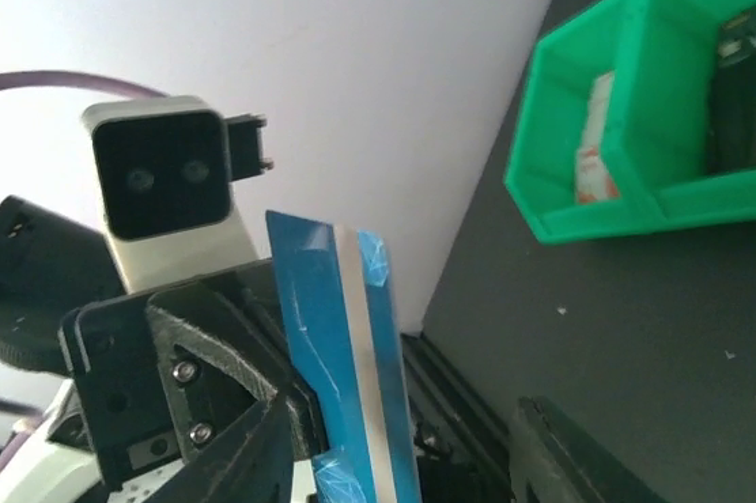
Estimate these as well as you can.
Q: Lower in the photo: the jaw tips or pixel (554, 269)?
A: the jaw tips
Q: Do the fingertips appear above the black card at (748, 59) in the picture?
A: no
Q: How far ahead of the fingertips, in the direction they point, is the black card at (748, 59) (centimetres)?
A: 30.4 centimeters
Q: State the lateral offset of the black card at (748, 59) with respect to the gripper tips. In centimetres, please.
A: right: 23.5 centimeters
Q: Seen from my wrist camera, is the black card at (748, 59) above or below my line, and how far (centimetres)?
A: up: 2.6 centimeters
